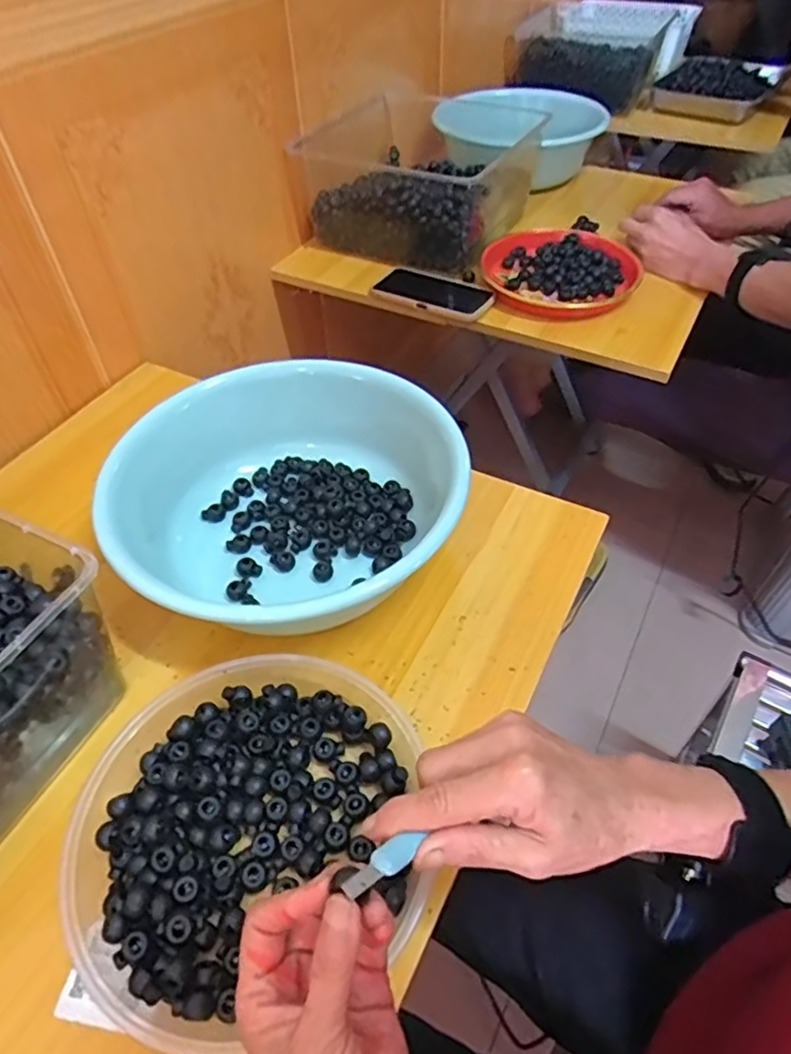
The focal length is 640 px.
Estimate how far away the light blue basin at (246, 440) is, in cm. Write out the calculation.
Endpoints: (94, 496), (468, 496)
True size ≈ 32.4 cm
Size in pixels = 468 − 94 = 374 px
Distance = focal length × true size / size in pixels = 640 × 32.4 / 374 = 55.4 cm
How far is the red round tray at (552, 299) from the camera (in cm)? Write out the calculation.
Endpoints: (481, 271), (643, 271)
True size ≈ 23.2 cm
Size in pixels = 643 − 481 = 162 px
Distance = focal length × true size / size in pixels = 640 × 23.2 / 162 = 91.7 cm
